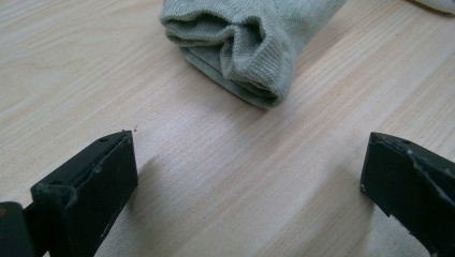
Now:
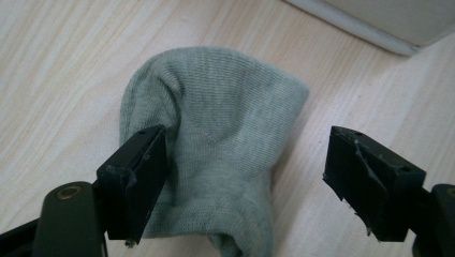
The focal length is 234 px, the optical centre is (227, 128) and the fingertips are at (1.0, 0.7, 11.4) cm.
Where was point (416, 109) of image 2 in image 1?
out of view
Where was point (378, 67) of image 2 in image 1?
[419, 19]
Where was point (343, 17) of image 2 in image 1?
out of view
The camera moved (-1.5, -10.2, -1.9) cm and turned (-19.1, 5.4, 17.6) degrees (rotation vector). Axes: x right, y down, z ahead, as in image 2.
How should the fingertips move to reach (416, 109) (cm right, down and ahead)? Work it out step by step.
Match in image 1: out of view, so can't triangulate
Depth by eye ≈ 12.9 cm
Right of the camera ≈ 10.6 cm
Down from the camera ≈ -1.1 cm
Offset = (right, down, depth) - fingertips = (10.6, -1.1, 12.9) - (1.0, 0.7, 11.4) = (9.6, -1.8, 1.5) cm
Is that point where the fingertips would close? no
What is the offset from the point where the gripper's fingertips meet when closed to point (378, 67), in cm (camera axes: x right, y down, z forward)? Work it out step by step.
Match in image 1: (419, 19)
Lens distortion: small
Without the rotation = (419, 19) rotated by (19.1, -5.4, -17.6) degrees = (372, -153)
Shift in y = -153 - 67 = -220 px
Pixels from centre = -153 - 128 = -281 px
Depth = (focal length × move down - pixels from centre × move ahead) / shift = (234 × (-10.2) - (-281) × (-1.9)) / (-220) = (-2386.8 - 533.9) / (-220) = -2920.7 / (-220) = 13.3 cm
Right of the camera = (x - centre x) × depth / focal length = (378 - 227) × 13.3 / 234 = 8.6 cm
Down from the camera = (y - centre y) × depth / focal length = (67 - 128) × 13.3 / 234 = -3.5 cm
Offset = (right, down, depth) - fingertips = (8.6, -3.5, 13.3) - (1.0, 0.7, 11.4) = (7.6, -4.2, 1.9) cm
Is that point where the fingertips would close? no
